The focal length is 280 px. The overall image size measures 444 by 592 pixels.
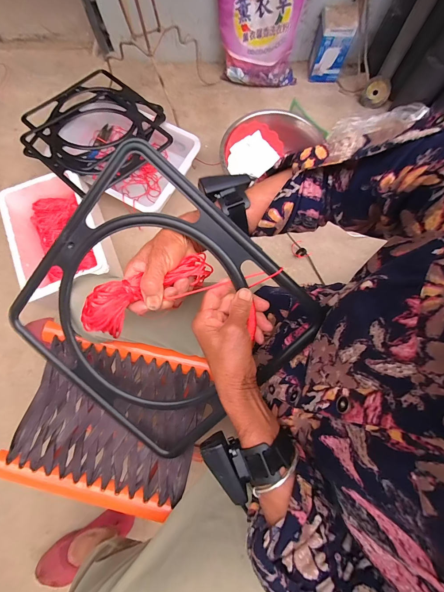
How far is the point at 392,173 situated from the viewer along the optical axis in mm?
255

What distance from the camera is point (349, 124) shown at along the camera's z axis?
0.936 m

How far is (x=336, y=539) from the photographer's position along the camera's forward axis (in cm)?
25.1

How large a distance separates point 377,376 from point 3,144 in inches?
51.89

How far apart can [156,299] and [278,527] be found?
250 millimetres

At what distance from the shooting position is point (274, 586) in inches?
9.29

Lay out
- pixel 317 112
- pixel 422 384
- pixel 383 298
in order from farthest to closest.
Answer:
pixel 317 112
pixel 383 298
pixel 422 384

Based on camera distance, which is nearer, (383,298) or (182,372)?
(383,298)

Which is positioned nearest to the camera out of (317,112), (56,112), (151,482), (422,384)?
(422,384)

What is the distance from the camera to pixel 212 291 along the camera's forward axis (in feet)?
1.096

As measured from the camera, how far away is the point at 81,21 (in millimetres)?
1061

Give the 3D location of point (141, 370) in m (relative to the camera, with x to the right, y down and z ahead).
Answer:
(-0.137, 0.126, 0.468)

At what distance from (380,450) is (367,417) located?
22 millimetres

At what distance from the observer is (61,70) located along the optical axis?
1047 millimetres

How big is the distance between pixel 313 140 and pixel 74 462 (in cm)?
101.0

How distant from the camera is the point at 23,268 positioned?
0.710 m

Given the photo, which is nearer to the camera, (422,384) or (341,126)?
(422,384)

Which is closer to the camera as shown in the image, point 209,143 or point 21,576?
point 21,576

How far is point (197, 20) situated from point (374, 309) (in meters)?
1.176

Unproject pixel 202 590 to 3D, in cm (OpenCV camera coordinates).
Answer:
(-2.1, 32.7, 30.8)

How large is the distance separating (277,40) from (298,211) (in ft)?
2.930

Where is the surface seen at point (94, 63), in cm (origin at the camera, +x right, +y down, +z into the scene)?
(-48.9, -89.0, 104.9)

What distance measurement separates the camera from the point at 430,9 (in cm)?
77.6
